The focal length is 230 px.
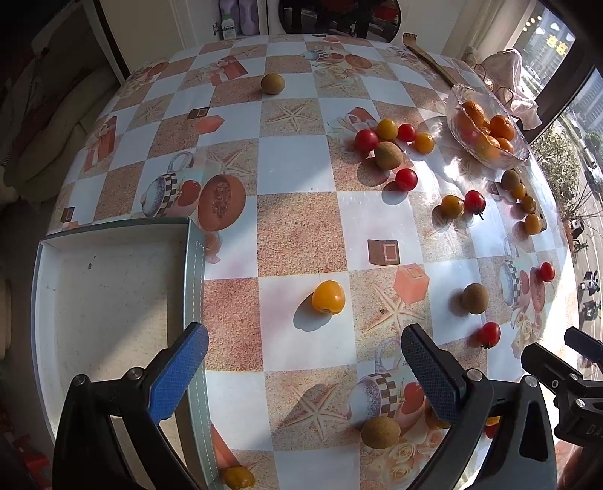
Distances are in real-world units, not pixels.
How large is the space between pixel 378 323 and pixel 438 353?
7.9 cm

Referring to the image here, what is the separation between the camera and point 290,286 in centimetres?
16.0

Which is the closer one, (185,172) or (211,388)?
(211,388)

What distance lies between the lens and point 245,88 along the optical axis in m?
0.23

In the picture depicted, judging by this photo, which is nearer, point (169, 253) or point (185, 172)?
point (169, 253)

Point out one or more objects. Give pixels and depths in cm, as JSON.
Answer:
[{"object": "yellow tomato", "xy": [328, 297], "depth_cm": 14.3}, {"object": "white tray", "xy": [109, 286], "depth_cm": 14.9}]

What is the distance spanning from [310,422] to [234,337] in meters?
0.08

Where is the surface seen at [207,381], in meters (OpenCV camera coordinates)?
(-0.068, 0.088, 0.139)

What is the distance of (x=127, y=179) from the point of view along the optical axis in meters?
0.18

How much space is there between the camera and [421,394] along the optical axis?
5.46 inches

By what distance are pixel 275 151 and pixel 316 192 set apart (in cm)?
5.7

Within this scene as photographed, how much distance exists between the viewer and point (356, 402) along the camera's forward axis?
138 millimetres

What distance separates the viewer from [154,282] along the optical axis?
6.07 inches

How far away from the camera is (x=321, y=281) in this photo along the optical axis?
0.531 ft

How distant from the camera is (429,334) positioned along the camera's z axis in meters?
0.15

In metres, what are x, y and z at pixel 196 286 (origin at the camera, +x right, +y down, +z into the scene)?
(-0.070, 0.019, 0.141)

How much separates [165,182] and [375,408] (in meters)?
0.26

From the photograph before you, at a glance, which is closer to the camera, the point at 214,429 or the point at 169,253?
the point at 214,429
